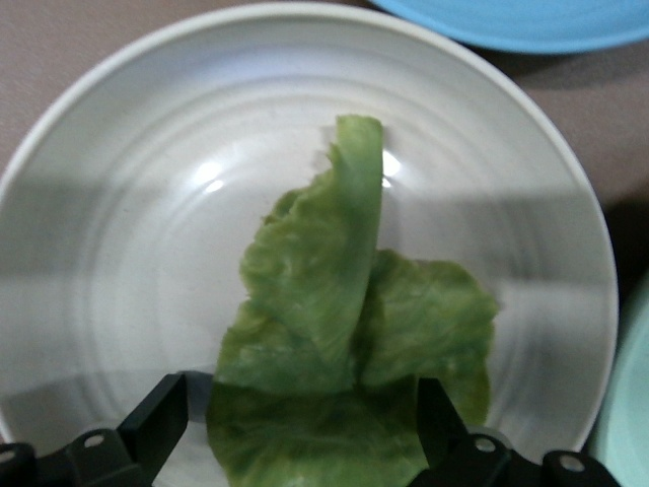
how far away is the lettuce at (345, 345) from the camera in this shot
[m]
0.127 m.
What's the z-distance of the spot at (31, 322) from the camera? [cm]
12.8 cm.
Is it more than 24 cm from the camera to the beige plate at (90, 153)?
No.
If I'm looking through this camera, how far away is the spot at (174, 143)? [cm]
12.6 cm.
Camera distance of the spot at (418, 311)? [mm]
130 mm.
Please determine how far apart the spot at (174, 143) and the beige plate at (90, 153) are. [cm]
2.5 cm.
